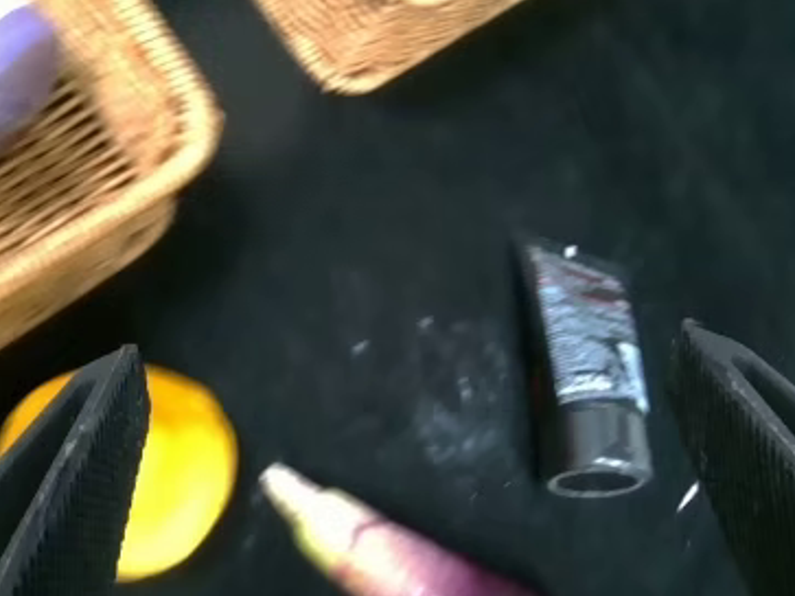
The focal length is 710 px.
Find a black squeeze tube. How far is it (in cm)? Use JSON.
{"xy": [579, 329], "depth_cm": 32.8}
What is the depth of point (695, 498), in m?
0.379
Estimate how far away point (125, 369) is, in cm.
11.1
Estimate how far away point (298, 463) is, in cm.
28.7
